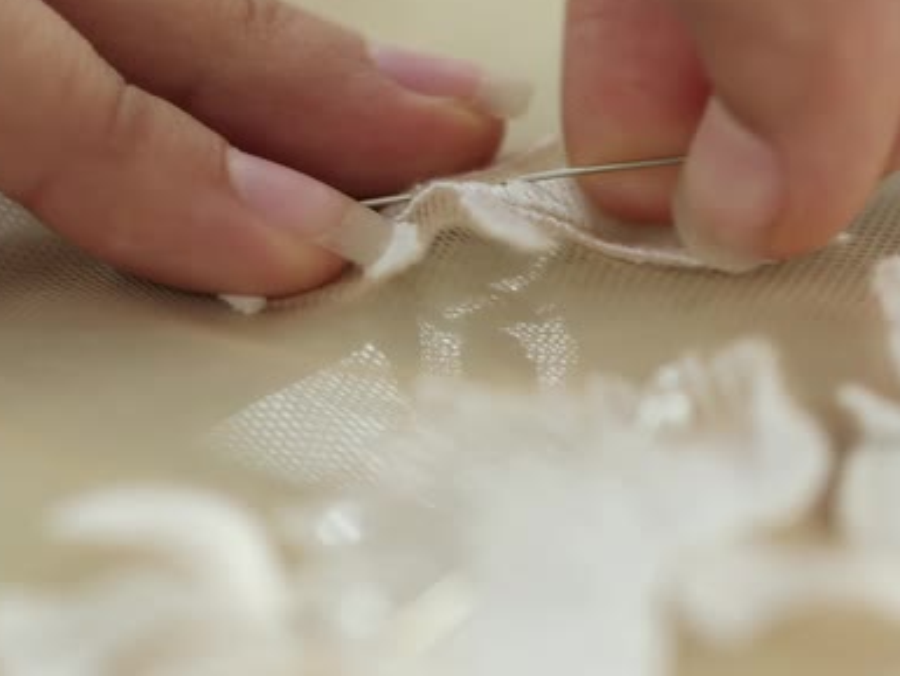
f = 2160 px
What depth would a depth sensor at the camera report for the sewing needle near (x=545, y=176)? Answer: 207 mm.
